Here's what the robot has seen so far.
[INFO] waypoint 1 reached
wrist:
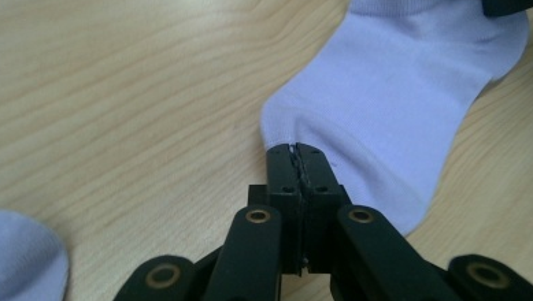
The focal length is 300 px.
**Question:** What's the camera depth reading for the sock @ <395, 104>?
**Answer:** about 146 mm

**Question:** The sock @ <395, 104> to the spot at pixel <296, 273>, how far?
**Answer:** about 104 mm

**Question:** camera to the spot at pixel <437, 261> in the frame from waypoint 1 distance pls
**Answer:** about 113 mm

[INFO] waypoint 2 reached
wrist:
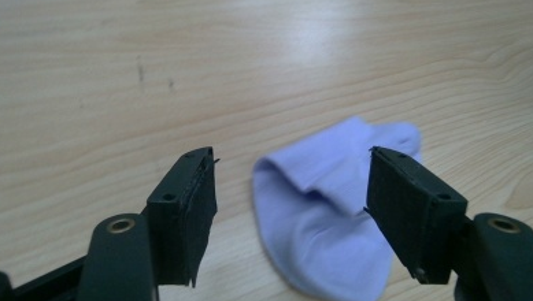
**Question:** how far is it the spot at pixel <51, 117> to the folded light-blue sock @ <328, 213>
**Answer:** about 193 mm

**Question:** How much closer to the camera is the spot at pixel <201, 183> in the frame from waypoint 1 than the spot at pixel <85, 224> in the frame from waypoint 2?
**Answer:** 39 mm

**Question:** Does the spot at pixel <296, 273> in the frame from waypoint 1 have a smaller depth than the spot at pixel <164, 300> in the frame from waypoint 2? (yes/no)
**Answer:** yes

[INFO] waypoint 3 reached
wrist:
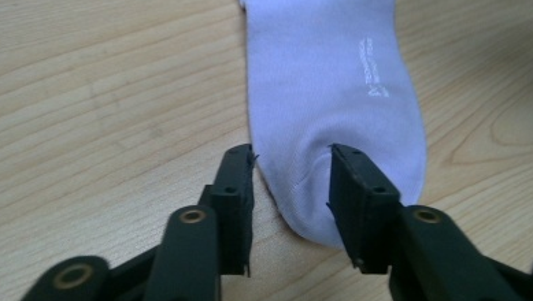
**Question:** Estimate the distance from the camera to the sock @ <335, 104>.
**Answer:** about 123 mm

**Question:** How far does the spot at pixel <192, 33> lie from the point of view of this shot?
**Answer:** about 156 mm

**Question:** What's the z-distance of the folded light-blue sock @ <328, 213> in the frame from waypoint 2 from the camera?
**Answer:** about 168 mm

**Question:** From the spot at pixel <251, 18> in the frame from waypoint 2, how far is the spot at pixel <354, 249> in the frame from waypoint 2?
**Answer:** about 226 mm

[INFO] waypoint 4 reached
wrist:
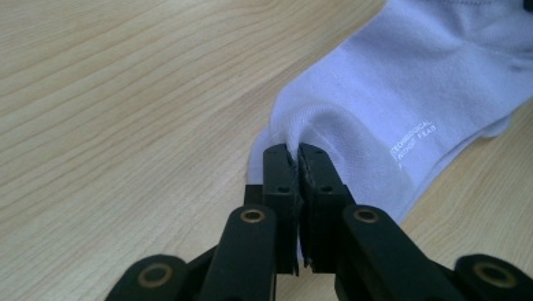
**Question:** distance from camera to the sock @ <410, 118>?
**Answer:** about 168 mm

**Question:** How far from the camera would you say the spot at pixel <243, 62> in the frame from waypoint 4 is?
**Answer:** about 179 mm

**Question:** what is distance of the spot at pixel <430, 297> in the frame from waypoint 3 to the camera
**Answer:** about 52 mm

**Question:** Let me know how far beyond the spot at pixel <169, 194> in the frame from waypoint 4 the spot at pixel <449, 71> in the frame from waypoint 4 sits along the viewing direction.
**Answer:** about 23 mm

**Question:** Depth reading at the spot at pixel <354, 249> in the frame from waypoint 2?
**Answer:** about 166 mm

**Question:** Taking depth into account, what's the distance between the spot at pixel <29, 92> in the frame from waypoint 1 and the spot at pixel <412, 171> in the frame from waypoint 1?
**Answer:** about 170 mm

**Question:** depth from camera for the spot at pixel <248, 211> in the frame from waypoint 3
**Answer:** about 84 mm

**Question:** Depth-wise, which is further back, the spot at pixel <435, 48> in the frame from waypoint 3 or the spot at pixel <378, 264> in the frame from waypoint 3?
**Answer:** the spot at pixel <435, 48> in the frame from waypoint 3

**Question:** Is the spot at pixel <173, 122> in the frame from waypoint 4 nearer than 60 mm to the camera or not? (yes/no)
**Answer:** no

